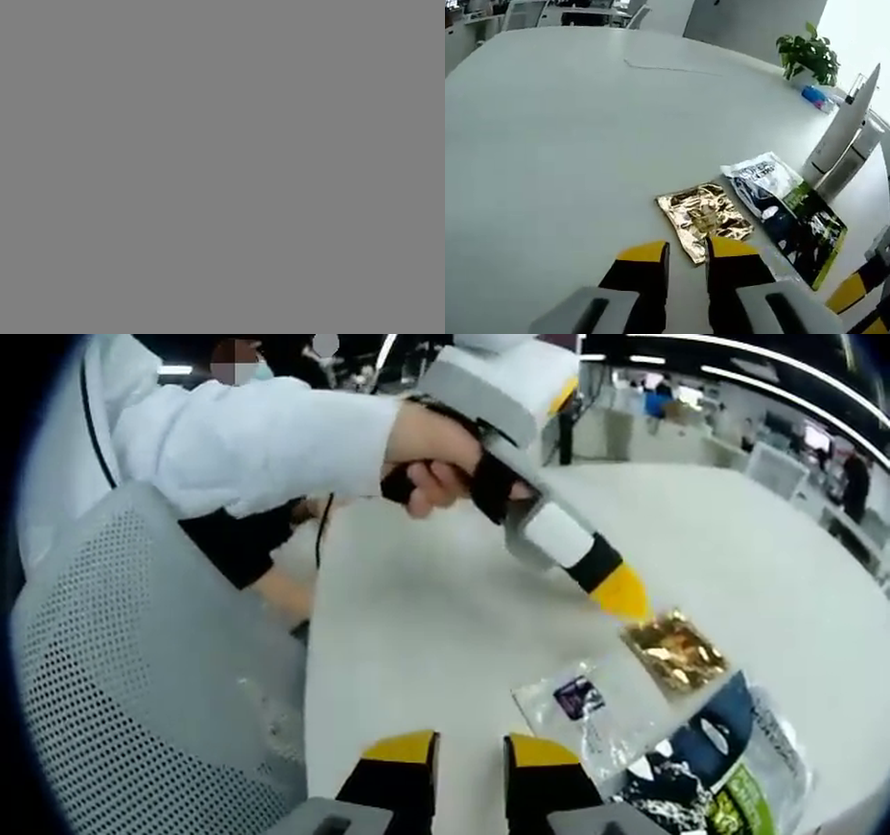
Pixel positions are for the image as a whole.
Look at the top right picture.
**Depth of the white table at (x=546, y=135) from the viewer? Answer in centimetres. Digits only.**
18.2

**Find the real distance, not the image one, between the potted plant at (x=809, y=56) and the dark green packet at (x=809, y=230). Answer in centimetres. Digits only.**
92.7

**The gold foil sachet at (x=703, y=217) and the potted plant at (x=809, y=56): which one is nearer to the camera?**
gold foil sachet

**How far is it from the white table at (x=546, y=135) over to the gold foil sachet at (x=703, y=217)? Answer in centimetres. Digits only.**
17.1

**Distance, the spot at pixel (x=622, y=262) to the spot at pixel (x=653, y=150)? Answer in centimetres. Digits only.**
13.8

**Distance from camera: which is greater, the spot at pixel (x=762, y=77) or the dark green packet at (x=809, y=230)?**
spot at pixel (x=762, y=77)

**Now determine: the spot at pixel (x=816, y=183) or the spot at pixel (x=760, y=80), which is farther from the camera?**
spot at pixel (x=760, y=80)

